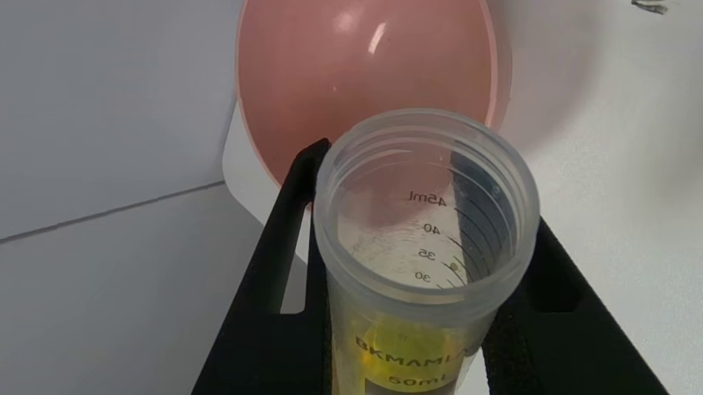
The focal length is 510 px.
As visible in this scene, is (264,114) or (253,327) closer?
(253,327)

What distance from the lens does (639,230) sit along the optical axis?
24.1cm

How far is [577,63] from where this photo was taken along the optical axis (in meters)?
0.238

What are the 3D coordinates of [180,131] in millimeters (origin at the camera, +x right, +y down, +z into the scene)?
(-123, -48, 362)

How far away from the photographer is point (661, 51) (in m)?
0.217

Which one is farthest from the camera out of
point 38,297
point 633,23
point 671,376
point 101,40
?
point 38,297

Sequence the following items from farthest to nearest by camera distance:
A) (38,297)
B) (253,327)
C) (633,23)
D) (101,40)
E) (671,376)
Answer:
(38,297), (101,40), (671,376), (633,23), (253,327)

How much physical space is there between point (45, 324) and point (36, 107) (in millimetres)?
178

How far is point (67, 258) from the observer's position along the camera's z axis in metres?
0.349

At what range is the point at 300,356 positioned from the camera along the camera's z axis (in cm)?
7.3

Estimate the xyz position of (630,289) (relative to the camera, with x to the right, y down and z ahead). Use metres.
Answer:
(0.138, 0.045, 0.250)

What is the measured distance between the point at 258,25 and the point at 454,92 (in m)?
0.110

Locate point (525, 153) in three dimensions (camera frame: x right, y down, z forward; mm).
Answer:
(91, -23, 264)

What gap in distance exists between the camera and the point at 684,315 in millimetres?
238

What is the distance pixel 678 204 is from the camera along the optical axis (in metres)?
0.228

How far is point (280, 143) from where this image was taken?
0.925ft

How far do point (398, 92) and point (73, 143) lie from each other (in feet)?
0.642

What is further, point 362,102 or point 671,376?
point 362,102

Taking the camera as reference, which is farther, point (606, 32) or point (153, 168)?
point (153, 168)

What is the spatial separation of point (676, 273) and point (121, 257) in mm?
364

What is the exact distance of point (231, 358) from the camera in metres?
0.073

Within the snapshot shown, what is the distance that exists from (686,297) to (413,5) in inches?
7.67

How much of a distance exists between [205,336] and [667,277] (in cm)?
46.8
